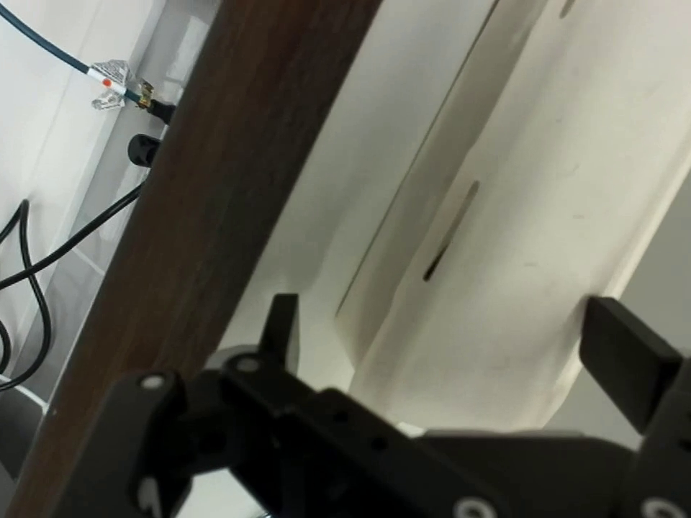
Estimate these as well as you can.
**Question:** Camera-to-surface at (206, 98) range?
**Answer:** The depth of the surface at (206, 98) is 6.5 inches.

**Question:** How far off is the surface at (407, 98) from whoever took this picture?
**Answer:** Relative to the camera, the surface at (407, 98) sits at a depth of 6.3 inches.

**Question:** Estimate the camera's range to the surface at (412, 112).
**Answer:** From the viewpoint of this photo, the surface at (412, 112) is 6.5 inches away.

